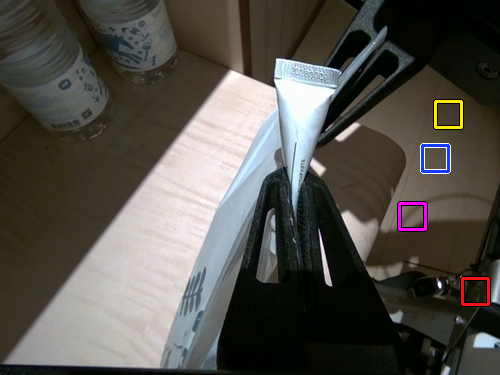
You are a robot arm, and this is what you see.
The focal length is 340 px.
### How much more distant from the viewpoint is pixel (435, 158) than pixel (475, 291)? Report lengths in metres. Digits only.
0.784

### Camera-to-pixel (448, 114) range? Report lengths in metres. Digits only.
1.229

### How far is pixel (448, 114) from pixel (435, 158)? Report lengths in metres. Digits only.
0.208

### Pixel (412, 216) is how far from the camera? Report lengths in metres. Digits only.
1.060

